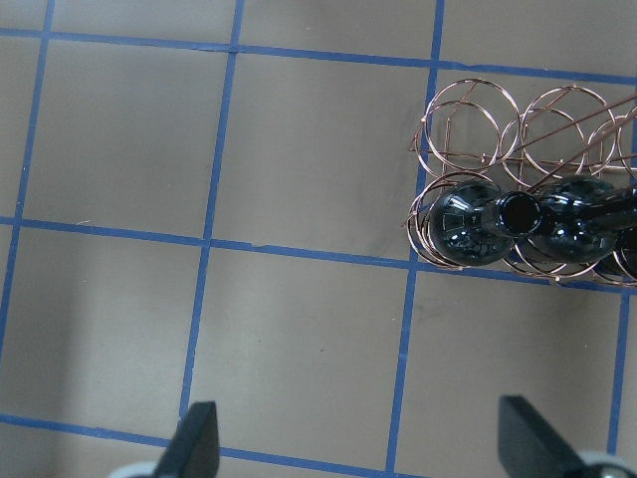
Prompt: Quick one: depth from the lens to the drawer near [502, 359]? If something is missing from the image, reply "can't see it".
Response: can't see it

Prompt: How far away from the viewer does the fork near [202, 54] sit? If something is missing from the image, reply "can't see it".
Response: can't see it

